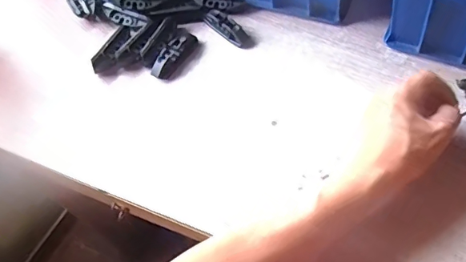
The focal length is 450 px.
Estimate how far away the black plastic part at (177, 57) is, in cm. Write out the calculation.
Edge pixels: (192, 34), (153, 76)
Actual size ≈ 6.8 cm
Apparent size = √((192 - 153)² + (76 - 34)²) = 57 px
Distance = focal length × actual size / apparent size = 450 × 6.8 / 57 = 53.7 cm
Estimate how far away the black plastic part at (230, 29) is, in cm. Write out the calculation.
Edge pixels: (207, 12), (250, 46)
Actual size ≈ 6.7 cm
Apparent size = √((250 - 207)² + (46 - 12)²) = 55 px
Distance = focal length × actual size / apparent size = 450 × 6.7 / 55 = 54.8 cm
